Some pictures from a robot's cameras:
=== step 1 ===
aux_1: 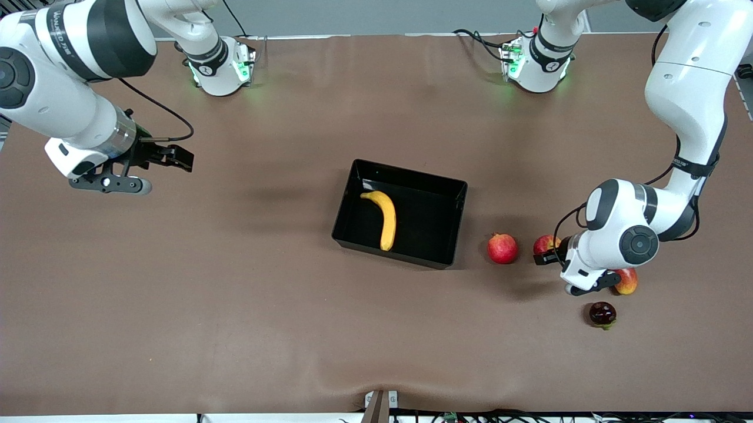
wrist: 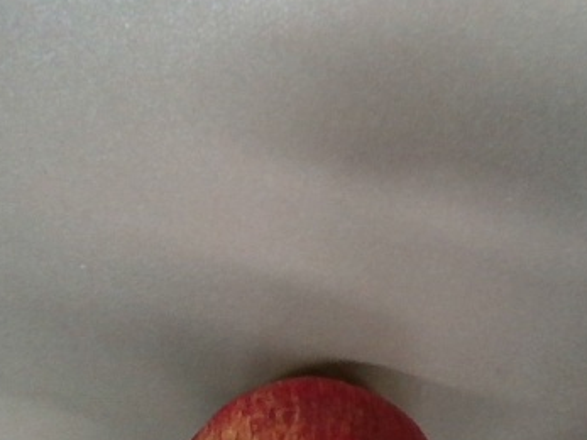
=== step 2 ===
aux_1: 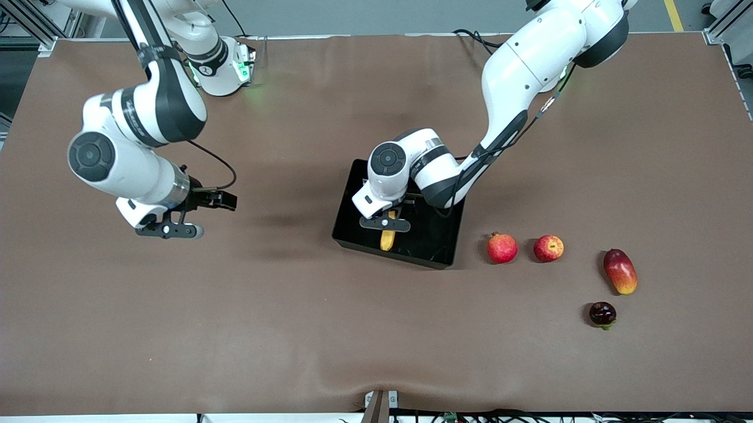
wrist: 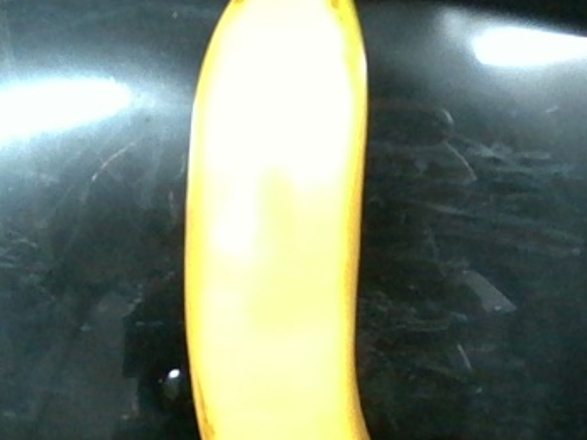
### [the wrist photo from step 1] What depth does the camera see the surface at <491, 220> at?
163 mm.

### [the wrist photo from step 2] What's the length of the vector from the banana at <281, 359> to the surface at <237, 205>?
31 mm.

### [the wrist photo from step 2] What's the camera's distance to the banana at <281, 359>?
128 mm.

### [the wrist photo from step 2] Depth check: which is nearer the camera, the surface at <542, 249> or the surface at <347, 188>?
The surface at <347, 188>.

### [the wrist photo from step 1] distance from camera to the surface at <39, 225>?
179 mm.

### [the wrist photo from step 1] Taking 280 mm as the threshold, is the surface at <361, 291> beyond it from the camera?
No.

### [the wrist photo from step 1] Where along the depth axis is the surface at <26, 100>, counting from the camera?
170 mm.

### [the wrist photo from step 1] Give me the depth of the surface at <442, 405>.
179 mm.

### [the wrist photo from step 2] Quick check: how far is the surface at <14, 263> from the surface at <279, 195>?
83 mm.

